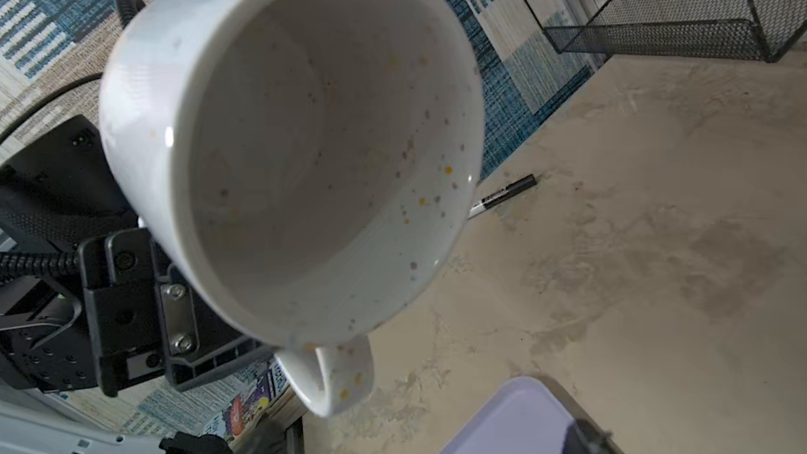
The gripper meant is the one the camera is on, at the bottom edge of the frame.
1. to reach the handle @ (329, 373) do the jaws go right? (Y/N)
N
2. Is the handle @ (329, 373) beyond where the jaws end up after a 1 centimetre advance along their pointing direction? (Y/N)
Y
